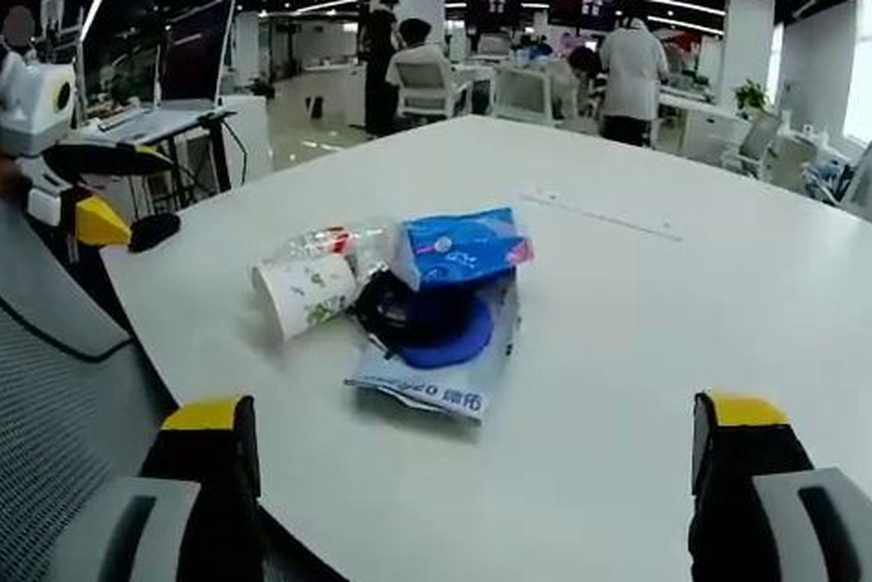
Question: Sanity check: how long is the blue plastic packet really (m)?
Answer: 0.132

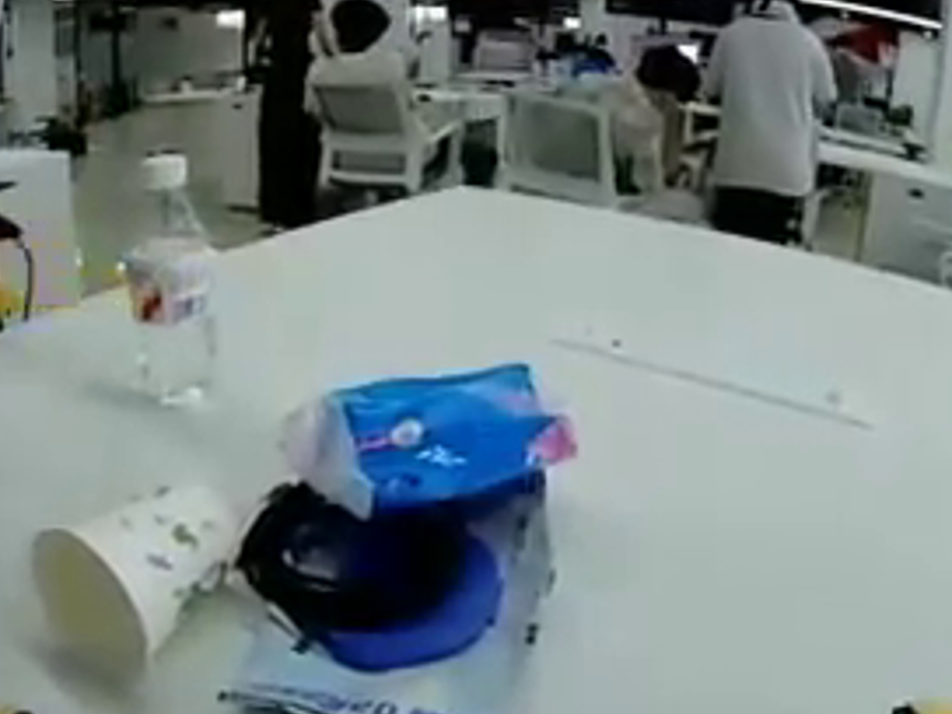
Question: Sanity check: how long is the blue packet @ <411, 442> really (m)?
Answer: 0.144

